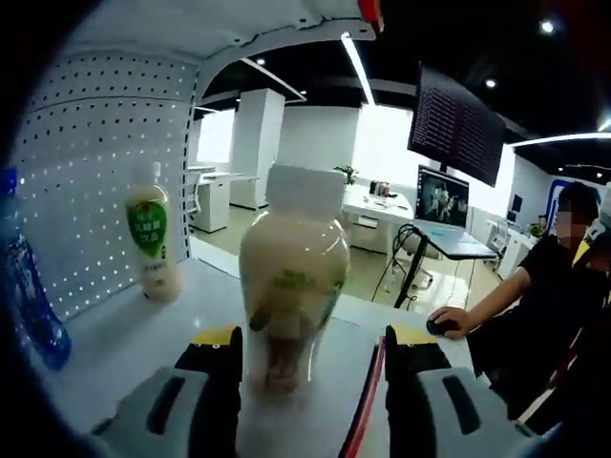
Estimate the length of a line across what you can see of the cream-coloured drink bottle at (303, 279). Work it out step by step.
Actual span ≈ 5.3 cm
Endpoints: (241, 279), (345, 279)
Apparent span = 345 - 241 = 104 px
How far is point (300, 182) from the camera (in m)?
0.09
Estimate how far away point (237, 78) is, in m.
3.02
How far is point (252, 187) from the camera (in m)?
3.74
